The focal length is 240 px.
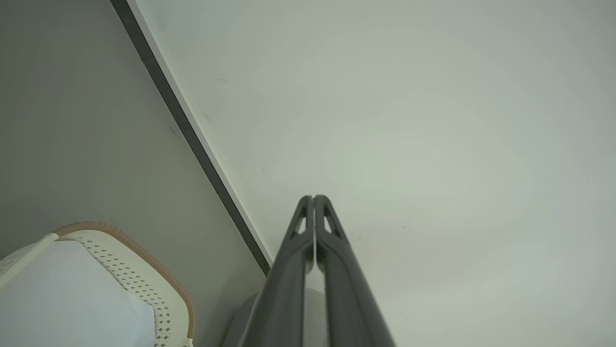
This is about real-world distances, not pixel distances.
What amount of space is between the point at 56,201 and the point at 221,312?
52.0 centimetres

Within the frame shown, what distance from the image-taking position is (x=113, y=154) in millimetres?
496

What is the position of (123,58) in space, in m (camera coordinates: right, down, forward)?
(-0.464, -0.317, 0.560)

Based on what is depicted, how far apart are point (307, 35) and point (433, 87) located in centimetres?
33.4

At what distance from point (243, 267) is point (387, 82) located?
0.775m

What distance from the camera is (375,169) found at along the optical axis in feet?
2.315

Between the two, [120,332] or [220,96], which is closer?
[120,332]

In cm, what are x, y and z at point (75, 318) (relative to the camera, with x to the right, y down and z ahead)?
(-36.0, 20.5, 33.6)

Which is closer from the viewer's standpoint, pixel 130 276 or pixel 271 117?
pixel 130 276

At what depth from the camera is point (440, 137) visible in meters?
0.635

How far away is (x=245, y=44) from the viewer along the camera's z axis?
0.570m

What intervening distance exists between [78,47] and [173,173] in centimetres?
33.9

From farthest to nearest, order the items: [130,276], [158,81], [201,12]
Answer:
[158,81] > [201,12] > [130,276]

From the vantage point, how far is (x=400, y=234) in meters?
0.820

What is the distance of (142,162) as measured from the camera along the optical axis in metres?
0.562

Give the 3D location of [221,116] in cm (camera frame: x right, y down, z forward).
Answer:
(-25.5, -19.9, 67.2)

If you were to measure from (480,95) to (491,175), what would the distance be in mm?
245

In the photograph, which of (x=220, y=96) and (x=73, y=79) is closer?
(x=73, y=79)

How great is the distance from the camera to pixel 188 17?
552mm

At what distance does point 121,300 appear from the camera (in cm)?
40.7

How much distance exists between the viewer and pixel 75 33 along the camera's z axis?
45.3 cm

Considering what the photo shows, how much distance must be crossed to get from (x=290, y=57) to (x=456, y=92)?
42.3 centimetres

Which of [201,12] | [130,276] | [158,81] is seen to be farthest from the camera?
[158,81]
